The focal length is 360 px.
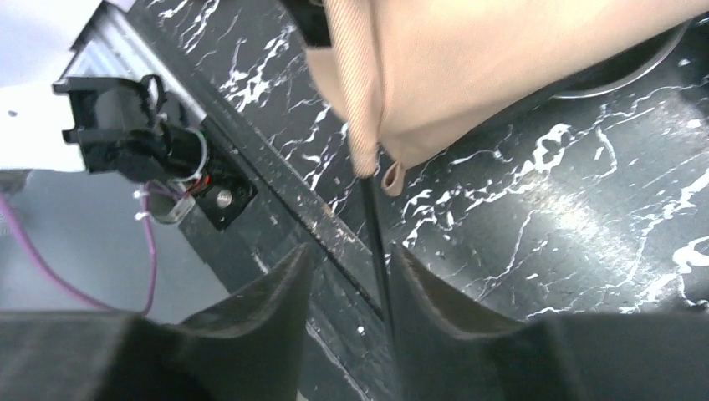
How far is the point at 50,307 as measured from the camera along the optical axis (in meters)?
0.530

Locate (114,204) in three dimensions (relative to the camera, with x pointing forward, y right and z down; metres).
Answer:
(0.498, -0.334, 0.000)

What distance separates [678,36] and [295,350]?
0.329m

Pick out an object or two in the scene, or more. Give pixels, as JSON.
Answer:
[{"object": "pole", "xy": [376, 242]}]

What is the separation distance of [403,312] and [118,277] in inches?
19.85

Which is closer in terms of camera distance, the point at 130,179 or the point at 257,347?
the point at 257,347

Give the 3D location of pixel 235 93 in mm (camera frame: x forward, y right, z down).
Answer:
(435, -144, -134)

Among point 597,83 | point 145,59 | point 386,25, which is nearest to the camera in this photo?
point 386,25

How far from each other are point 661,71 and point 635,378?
13.92 inches

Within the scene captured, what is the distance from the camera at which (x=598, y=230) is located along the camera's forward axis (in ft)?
0.947

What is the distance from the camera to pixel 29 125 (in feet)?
0.945

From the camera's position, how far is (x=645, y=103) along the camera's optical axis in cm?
28.4

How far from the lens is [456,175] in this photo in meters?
0.333

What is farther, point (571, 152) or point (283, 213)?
point (283, 213)

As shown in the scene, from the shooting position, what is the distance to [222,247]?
1.388ft

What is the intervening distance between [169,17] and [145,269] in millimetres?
342

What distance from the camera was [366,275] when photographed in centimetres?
36.0

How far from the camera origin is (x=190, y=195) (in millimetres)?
444
